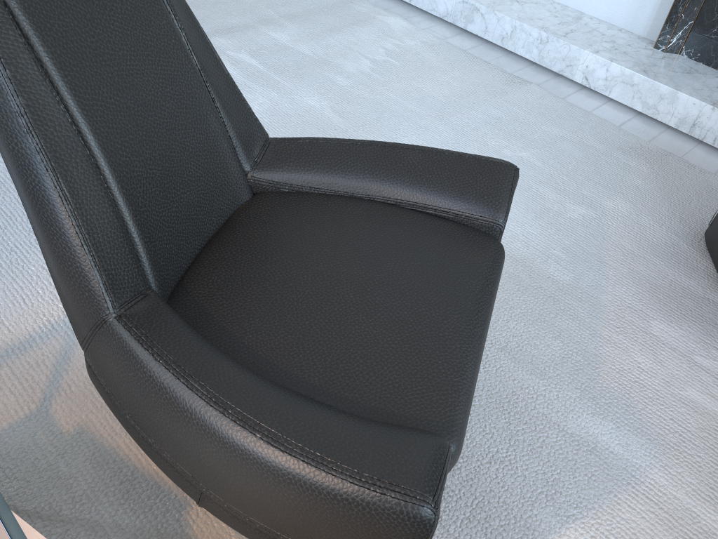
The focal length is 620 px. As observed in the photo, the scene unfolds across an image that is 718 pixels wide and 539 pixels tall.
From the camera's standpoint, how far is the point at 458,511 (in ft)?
3.83

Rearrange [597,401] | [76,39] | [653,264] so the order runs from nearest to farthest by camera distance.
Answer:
1. [76,39]
2. [597,401]
3. [653,264]

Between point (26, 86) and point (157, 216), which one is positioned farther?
point (157, 216)

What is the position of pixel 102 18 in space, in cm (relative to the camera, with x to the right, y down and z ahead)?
(-38, -33, 91)

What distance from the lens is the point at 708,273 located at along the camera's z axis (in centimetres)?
179

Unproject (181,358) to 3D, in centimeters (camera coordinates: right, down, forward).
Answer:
(-24, 16, 85)

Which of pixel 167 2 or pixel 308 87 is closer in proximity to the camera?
pixel 167 2

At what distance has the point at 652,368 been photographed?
4.89 feet

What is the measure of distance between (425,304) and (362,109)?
1.35 m

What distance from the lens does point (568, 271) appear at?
173 centimetres

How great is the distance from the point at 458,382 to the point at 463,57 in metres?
2.05

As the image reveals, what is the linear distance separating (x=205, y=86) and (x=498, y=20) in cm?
200

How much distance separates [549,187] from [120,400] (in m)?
1.53

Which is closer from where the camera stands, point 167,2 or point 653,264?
point 167,2

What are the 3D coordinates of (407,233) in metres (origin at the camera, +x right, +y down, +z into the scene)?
(0.09, -0.02, 1.20)

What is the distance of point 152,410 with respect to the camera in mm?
866

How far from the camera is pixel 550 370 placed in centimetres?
145

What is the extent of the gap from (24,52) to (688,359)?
5.03 feet

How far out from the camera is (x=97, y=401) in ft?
4.13

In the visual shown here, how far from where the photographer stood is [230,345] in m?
0.97

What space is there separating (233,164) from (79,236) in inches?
15.7

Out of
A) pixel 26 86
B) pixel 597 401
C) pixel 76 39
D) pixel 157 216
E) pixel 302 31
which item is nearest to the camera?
pixel 26 86

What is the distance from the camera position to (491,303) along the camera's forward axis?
3.66ft
